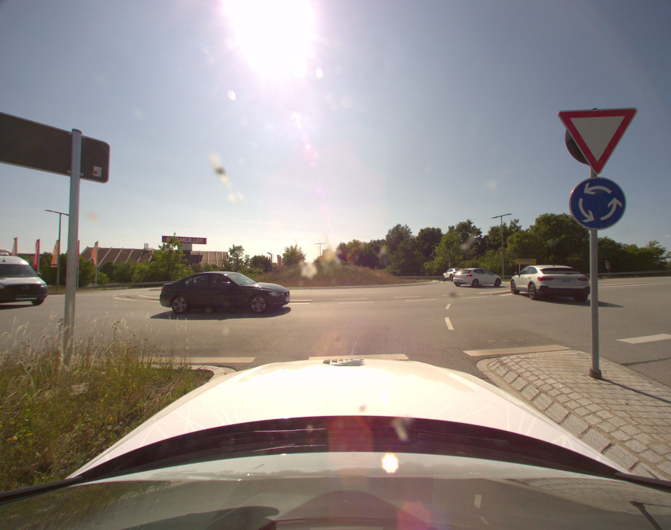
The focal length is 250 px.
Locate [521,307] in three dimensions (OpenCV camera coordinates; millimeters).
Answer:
(6356, 1534, 8806)

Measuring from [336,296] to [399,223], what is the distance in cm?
6622

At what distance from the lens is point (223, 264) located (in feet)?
199

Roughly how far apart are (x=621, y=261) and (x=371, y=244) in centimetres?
5175

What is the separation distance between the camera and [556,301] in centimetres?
1049

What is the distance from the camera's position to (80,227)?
289 cm

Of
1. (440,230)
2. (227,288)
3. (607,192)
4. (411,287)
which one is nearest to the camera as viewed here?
(607,192)

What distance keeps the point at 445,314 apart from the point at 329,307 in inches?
157

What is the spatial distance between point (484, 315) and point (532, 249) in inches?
1769

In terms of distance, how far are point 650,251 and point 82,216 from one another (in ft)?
234

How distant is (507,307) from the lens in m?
9.01

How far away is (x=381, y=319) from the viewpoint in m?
7.06

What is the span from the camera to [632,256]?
44.2m

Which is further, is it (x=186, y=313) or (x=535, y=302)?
(x=535, y=302)

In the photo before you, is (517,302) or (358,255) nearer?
(517,302)

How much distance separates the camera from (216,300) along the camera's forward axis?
8.48 meters

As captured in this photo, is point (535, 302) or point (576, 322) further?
point (535, 302)

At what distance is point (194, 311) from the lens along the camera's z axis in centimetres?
912

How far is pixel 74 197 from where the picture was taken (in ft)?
9.42

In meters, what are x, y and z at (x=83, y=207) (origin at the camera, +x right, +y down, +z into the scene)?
(-3.01, -0.65, 2.94)

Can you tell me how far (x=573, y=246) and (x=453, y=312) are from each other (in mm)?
59888

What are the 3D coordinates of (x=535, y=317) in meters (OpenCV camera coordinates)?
(5.55, 1.51, 7.15)

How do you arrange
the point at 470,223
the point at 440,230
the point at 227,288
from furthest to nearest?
1. the point at 440,230
2. the point at 470,223
3. the point at 227,288
